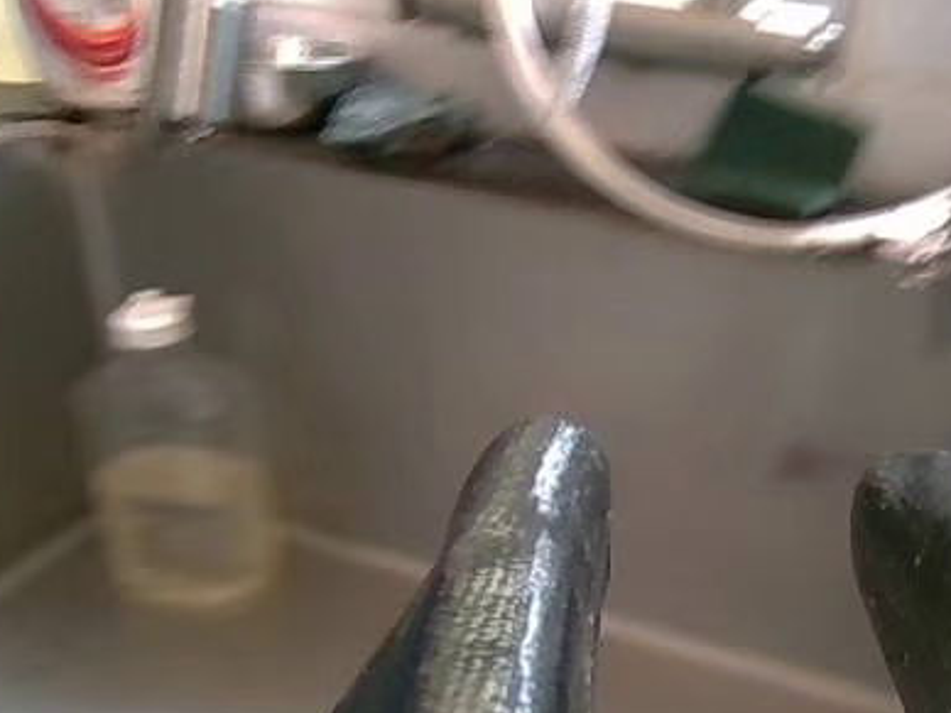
> How wide do my fingers need to spread to hold the bottle at (167, 415)?
8.3 cm
